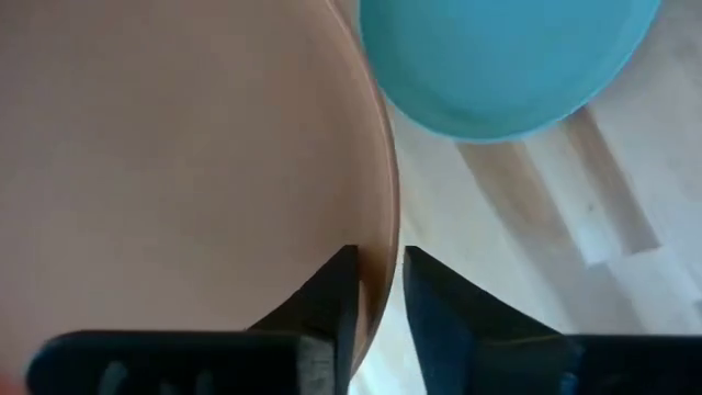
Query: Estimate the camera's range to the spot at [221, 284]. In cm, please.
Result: 14.0cm
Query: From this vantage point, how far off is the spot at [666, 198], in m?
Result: 0.222m
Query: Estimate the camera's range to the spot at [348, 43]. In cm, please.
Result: 10.6cm
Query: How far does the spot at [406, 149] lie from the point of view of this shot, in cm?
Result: 30.9cm
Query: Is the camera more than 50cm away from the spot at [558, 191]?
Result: no
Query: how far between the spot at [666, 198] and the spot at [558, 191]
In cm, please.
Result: 6.0cm
